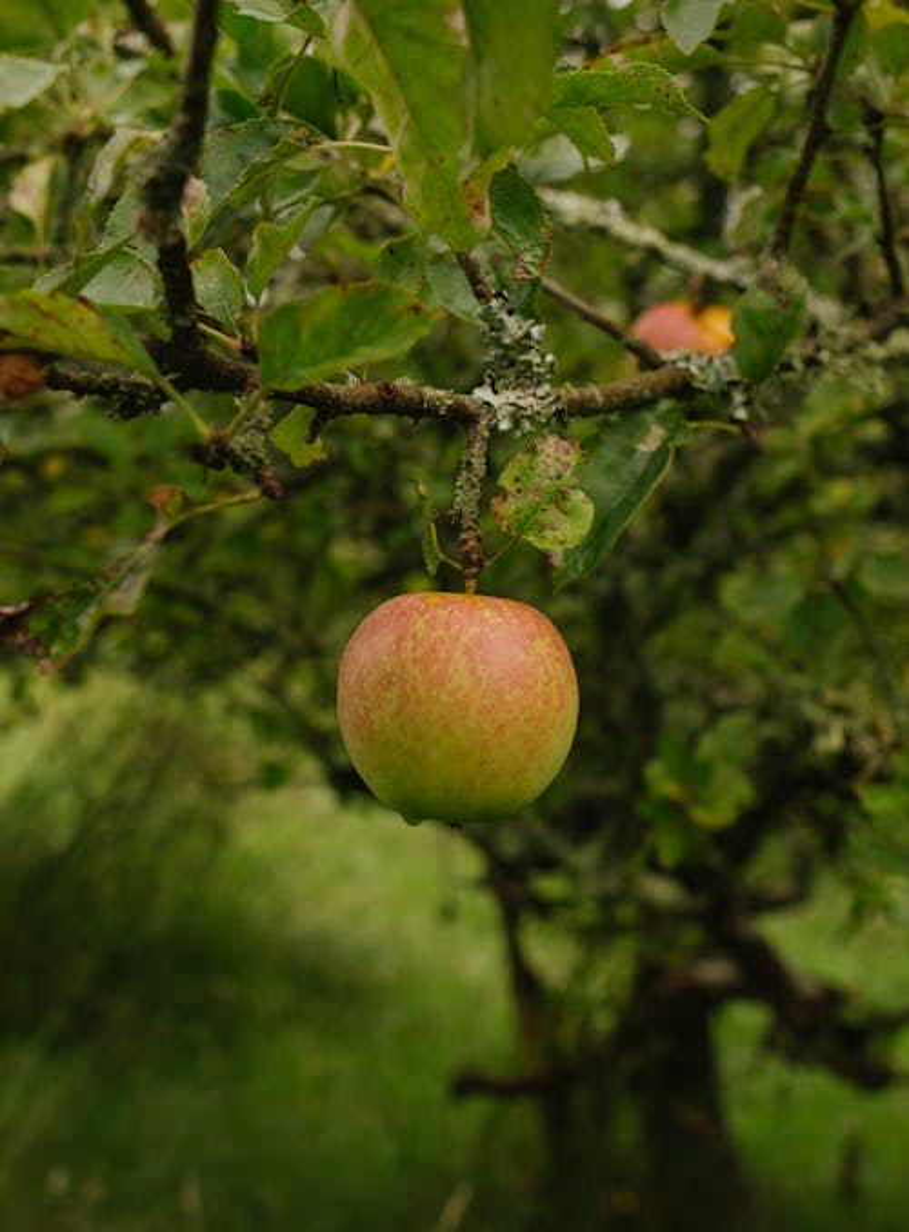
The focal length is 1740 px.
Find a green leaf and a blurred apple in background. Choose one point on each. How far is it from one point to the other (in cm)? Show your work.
Green leaf: at (622, 480), depth ≈ 57.3 cm
Blurred apple in background: at (684, 327), depth ≈ 84.2 cm
Offset across the image ≈ 11.0 cm
Depth offset = 84.2 - 57.3 = 26.9 cm
Distance = sqrt(offset across the image^2 + depth offset^2) = sqrt(11.0^2 + 26.9^2) = 29.1 cm
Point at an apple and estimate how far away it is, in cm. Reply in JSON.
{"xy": [457, 705], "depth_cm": 50.7}
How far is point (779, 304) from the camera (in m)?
0.59
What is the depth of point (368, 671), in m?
0.52
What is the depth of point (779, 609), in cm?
83.8
